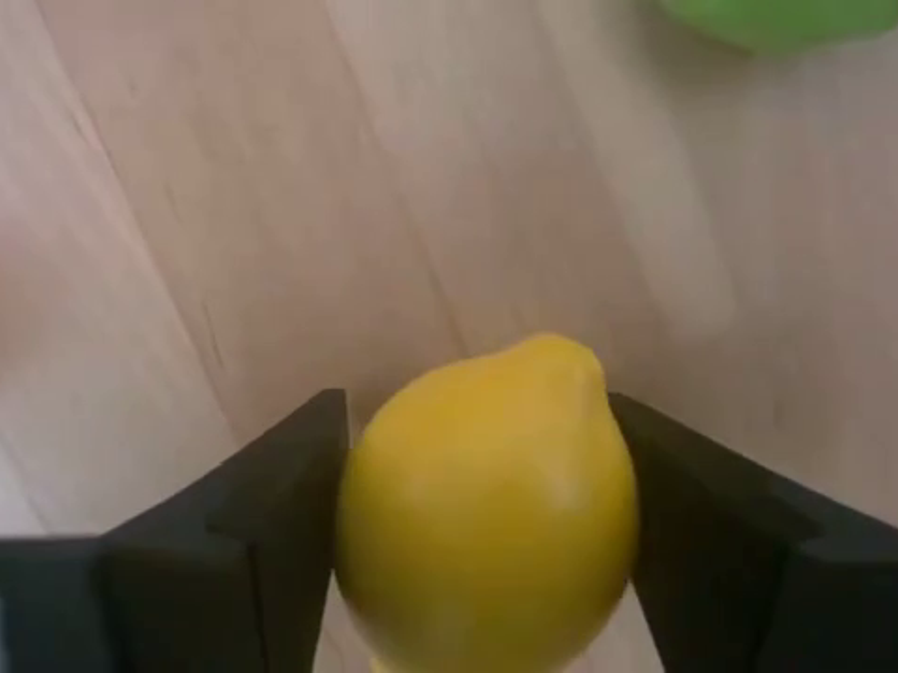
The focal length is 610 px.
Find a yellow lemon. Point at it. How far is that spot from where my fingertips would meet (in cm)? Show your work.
Where the fingertips would meet: pixel (469, 433), depth ≈ 10.9 cm
Yellow lemon: pixel (491, 503), depth ≈ 7.2 cm
Forward = object depth − fingertip depth = 7.2 − 10.9 = -3.7 cm
Right of the fingertips ≈ -0.1 cm
Down from the fingertips ≈ 0.2 cm
Distance = √(forward² + right² + down²) = √((-3.7)² + (-0.1)² + 0.2²) = 3.7 cm
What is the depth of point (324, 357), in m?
0.109
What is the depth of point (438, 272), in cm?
10.4
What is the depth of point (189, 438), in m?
0.114
